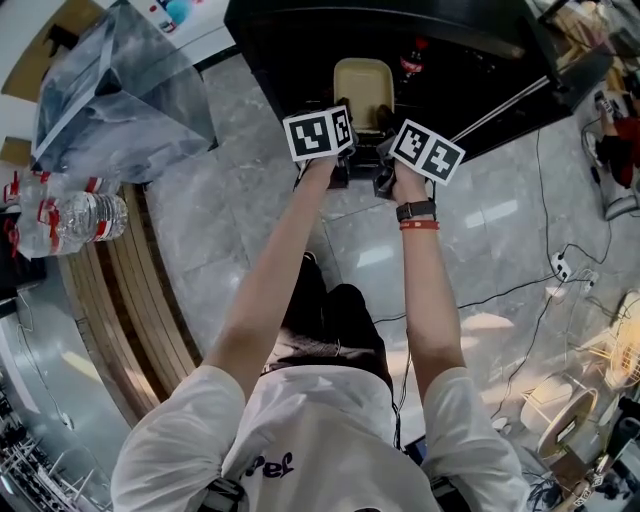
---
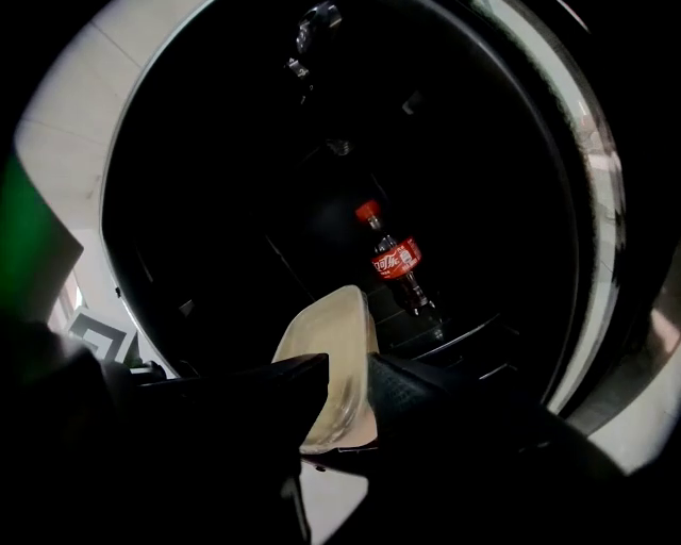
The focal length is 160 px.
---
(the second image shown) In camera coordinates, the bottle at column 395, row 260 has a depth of 17.9 centimetres.
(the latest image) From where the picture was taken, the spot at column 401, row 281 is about 18.9 centimetres away.
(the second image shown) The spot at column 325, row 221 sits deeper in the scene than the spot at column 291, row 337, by 17.4 centimetres.
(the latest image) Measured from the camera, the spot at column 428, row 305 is 20.5 centimetres away.
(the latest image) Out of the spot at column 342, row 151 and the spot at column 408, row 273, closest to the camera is the spot at column 408, row 273.
